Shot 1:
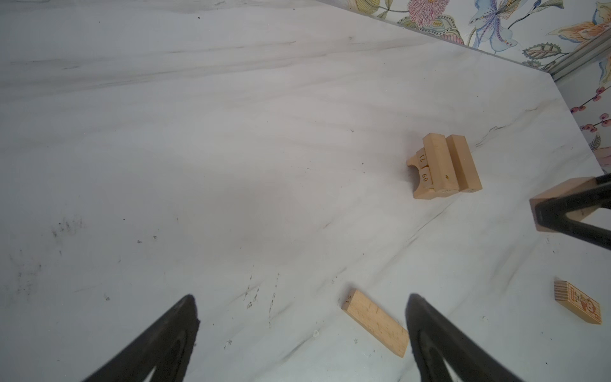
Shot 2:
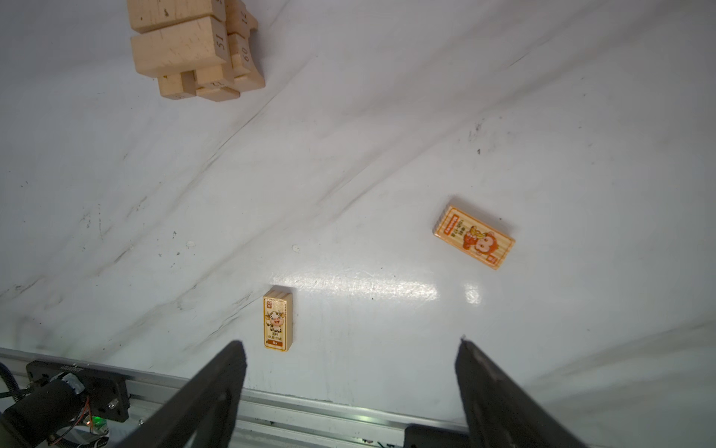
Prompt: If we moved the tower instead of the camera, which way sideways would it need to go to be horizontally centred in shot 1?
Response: Left

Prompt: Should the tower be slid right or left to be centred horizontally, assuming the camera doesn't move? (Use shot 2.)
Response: Right

